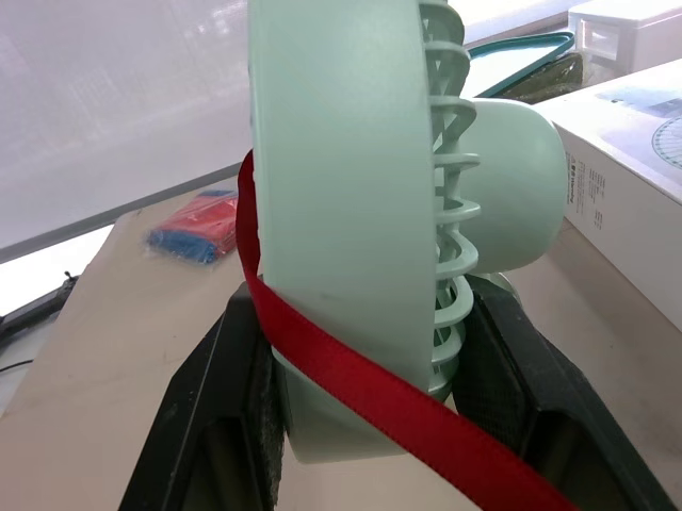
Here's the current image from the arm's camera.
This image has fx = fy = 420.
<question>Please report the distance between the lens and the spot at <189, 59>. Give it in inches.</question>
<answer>Roughly 25.3in.</answer>
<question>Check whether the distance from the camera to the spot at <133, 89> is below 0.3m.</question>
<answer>No</answer>
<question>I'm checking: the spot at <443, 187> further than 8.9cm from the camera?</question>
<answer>No</answer>
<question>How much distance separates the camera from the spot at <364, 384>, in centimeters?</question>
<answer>Close to 5.5cm.</answer>
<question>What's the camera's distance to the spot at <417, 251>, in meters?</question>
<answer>Around 0.060m.</answer>
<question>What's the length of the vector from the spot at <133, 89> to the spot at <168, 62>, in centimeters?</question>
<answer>Looks like 7.0cm.</answer>
